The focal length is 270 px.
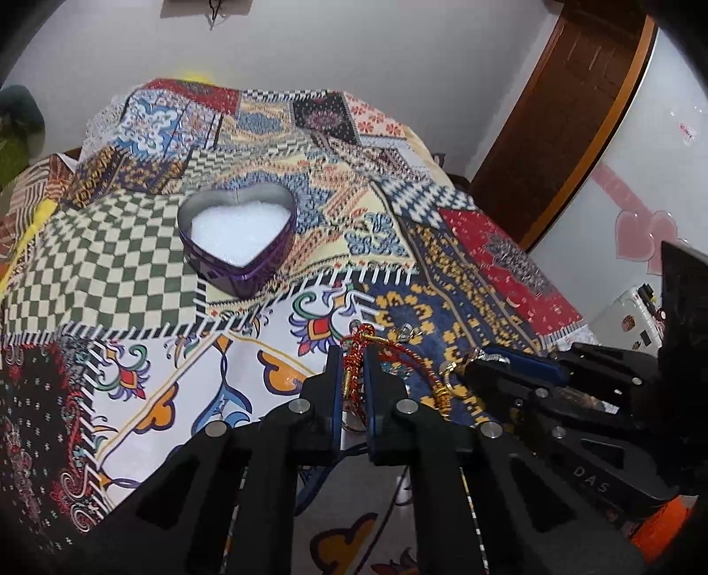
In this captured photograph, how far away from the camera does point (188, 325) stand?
16.1 centimetres

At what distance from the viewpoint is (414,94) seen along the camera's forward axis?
130.4 centimetres

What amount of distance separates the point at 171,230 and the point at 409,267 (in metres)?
0.210

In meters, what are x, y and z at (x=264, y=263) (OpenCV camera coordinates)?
(-0.063, -0.015, 0.181)

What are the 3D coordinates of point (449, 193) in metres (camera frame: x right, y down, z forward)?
(0.139, -0.136, 0.369)

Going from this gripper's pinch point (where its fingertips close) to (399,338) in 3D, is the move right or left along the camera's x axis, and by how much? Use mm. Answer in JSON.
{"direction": "right", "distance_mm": 27}

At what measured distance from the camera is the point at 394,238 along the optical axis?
223 mm

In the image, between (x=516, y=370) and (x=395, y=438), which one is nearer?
(x=395, y=438)

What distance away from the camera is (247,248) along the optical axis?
0.187m

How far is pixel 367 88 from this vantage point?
1.193 m

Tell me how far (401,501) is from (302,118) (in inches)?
27.92

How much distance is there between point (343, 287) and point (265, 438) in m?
0.116

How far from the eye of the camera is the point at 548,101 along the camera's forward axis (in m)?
1.188

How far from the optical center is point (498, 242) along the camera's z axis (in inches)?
12.28

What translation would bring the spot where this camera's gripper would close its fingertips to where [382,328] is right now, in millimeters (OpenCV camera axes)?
(16, -9, 30)

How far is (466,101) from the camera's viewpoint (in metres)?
1.428

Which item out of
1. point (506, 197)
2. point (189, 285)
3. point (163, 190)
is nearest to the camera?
point (189, 285)

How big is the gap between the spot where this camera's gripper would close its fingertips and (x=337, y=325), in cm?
2.9

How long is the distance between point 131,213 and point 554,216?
1354 millimetres

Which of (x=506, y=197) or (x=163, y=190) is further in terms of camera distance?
(x=506, y=197)

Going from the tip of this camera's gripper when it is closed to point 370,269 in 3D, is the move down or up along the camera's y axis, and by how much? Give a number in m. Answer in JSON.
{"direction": "up", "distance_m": 0.046}

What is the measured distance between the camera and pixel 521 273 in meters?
0.275

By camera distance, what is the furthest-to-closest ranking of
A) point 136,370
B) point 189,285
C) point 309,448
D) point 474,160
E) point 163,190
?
point 474,160
point 163,190
point 189,285
point 136,370
point 309,448

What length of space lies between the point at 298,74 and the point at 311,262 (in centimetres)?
131.8

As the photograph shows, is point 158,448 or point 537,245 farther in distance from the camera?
point 537,245

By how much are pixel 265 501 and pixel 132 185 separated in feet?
1.166

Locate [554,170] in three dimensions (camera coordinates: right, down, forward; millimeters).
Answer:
(1302, -751, 1302)
